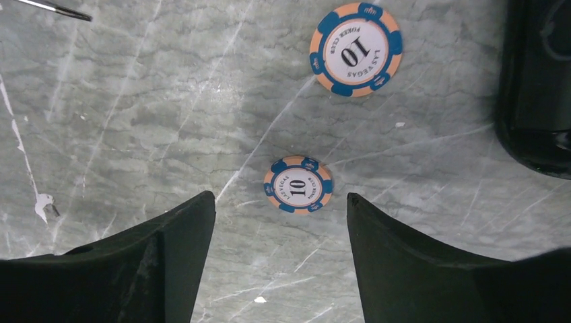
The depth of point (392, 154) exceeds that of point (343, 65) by 1.0 in.
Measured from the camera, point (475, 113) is 5.5 in away.
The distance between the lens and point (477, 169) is 6.1 in.
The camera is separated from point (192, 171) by 6.9 in.
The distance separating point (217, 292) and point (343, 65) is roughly 8.1 in.
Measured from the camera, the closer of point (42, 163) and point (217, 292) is point (42, 163).
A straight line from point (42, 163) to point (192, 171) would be 4.0 in long.
